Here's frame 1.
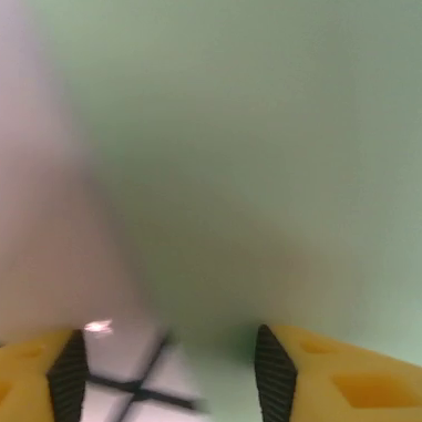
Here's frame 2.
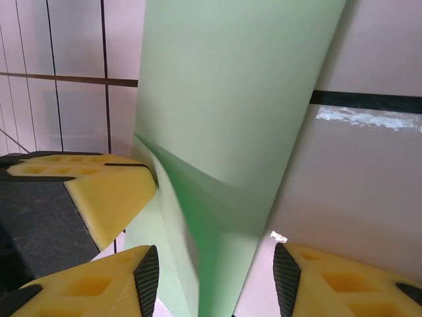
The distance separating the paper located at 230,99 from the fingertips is 6 cm.
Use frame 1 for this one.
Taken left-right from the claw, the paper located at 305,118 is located 3 cm right.
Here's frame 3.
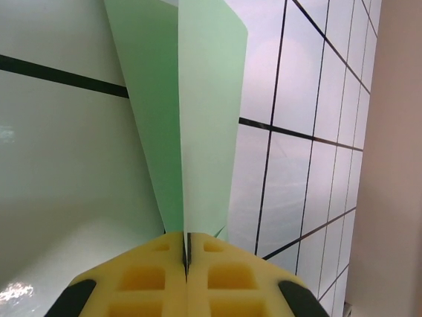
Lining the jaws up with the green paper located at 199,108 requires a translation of 1 cm right and 2 cm up.
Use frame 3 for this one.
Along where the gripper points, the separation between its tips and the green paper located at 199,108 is 7 cm.
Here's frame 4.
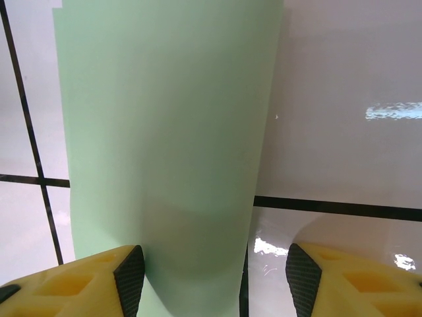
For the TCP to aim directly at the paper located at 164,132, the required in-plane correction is 2 cm left and 4 cm up.
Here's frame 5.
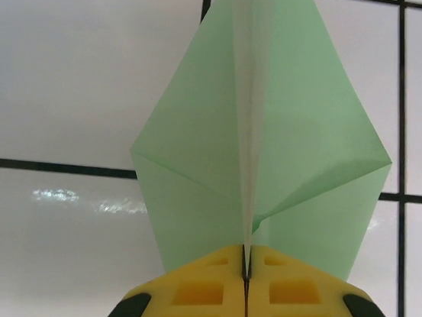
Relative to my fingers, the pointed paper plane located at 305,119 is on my right.
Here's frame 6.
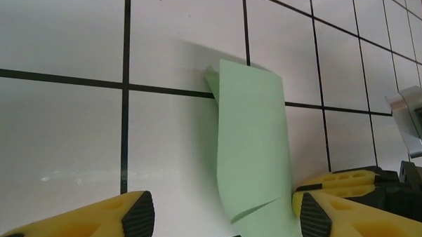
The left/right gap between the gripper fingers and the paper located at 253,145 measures 2 cm right.
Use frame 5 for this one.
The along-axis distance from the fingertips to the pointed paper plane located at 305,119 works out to 6 cm.
